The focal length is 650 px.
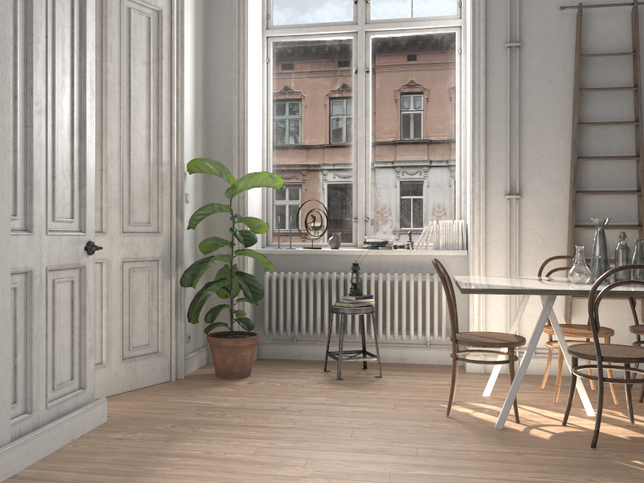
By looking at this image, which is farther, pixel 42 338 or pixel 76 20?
pixel 76 20

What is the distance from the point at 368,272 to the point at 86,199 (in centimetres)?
261

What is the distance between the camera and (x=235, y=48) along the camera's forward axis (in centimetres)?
532

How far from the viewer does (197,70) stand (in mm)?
5202

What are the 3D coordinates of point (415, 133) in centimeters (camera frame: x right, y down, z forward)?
(81, -94, 563)

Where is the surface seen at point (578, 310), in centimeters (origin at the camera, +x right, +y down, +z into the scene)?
(194, 52, 494)

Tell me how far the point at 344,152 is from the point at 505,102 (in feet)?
4.71

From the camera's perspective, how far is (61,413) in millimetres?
3304

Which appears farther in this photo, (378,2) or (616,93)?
(378,2)

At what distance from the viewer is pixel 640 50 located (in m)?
4.86

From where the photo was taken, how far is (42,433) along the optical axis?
306 cm

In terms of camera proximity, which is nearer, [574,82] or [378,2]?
[574,82]

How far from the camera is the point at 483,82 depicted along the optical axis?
5.01 meters

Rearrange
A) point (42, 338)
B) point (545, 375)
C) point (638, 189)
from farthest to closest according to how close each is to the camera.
point (638, 189)
point (545, 375)
point (42, 338)

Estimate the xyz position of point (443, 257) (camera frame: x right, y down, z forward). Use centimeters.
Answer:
(100, 13, 537)

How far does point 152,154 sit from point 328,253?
1.69 meters

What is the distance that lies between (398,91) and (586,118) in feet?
5.13

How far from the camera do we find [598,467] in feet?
9.82

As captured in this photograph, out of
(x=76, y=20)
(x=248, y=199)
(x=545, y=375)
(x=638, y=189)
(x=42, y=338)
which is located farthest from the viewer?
(x=248, y=199)

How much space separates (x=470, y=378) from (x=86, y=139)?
124 inches

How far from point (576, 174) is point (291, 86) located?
2.52 metres

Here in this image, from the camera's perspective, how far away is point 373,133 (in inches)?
224

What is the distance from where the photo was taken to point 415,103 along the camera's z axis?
5.63 metres
